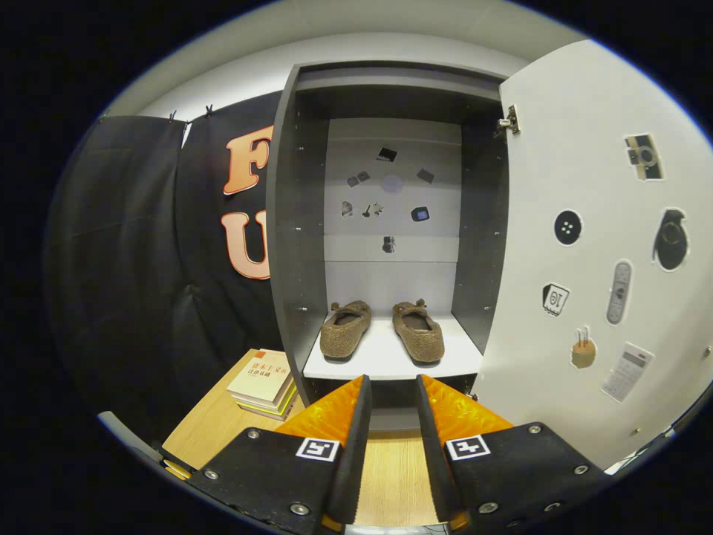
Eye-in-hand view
Find the distance between the surface at column 353, row 357 and the cabinet shelf at column 384, row 361. A rough figure will do. My estimate is 59mm.
So is the surface at column 499, row 421 further from the camera than 200mm, would you say? (yes/no) no
Depth to the cabinet shelf at column 384, row 361, please. A rough figure will do. Approximately 408mm.
How far into the scene is the surface at column 511, row 245, counting from the camera? A rough figure will do. About 286mm from the camera.
The surface at column 499, row 421 to the surface at column 514, row 354, how far? A rough figure will do. About 242mm apart.
